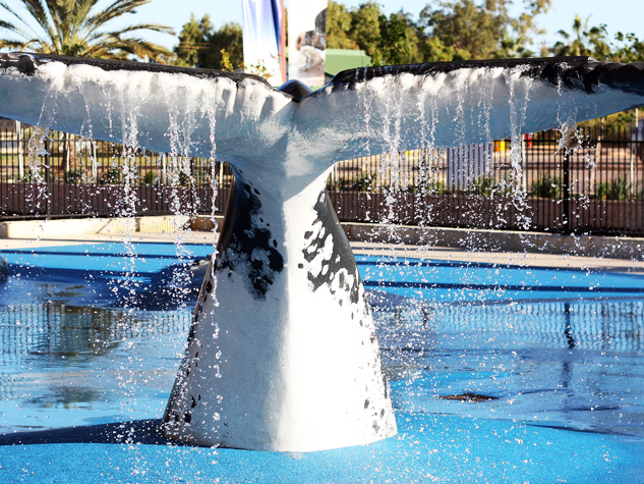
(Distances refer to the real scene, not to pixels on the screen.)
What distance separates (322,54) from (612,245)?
791 cm

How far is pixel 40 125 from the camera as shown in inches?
148

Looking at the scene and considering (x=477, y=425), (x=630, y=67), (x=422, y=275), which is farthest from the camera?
(x=422, y=275)

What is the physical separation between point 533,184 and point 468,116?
21948mm

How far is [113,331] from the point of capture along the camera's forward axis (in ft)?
35.1

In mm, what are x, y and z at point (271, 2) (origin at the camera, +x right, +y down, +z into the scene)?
(-1152, -5413, 21471)

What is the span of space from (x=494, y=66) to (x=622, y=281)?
41.6 ft

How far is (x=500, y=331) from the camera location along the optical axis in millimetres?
10927

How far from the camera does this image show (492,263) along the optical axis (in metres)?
18.0

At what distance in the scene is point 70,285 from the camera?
14785 mm

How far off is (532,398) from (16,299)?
8296mm

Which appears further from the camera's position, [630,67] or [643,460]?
[643,460]

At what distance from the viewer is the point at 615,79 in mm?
3370

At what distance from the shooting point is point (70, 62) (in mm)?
3585

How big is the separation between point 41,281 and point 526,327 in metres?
7.95

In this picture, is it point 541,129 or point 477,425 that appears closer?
point 541,129

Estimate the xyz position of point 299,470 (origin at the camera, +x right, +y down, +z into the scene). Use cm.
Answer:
(-11, 110, 460)

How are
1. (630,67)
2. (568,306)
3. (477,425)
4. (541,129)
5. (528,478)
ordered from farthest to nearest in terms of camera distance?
(568,306) → (477,425) → (528,478) → (541,129) → (630,67)

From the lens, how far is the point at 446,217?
24.0 metres

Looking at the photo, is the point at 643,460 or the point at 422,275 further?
the point at 422,275

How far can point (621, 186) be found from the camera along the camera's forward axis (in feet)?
85.1

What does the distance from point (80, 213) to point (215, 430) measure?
73.2 ft

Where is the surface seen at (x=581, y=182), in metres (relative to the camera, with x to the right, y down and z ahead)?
(7.60, -1.73, 27.92)
